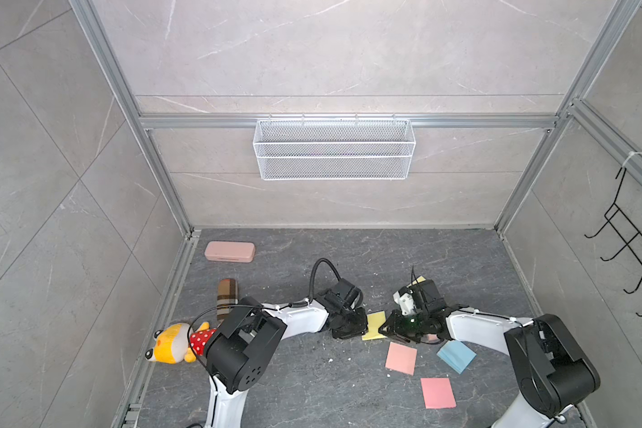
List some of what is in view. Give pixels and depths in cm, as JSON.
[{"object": "white wire mesh basket", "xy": [365, 155], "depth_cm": 89.8}, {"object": "pink eraser case", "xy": [243, 252], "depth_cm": 113.2}]
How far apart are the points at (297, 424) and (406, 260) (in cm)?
62.2
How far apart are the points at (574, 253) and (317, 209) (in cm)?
80.7
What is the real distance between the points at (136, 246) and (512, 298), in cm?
116.0
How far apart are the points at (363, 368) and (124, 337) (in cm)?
65.8
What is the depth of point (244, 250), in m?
1.14
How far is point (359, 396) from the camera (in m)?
0.85
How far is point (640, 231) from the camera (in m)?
0.72
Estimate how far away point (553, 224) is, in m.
1.01
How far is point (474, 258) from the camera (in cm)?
115.0
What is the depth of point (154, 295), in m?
1.07
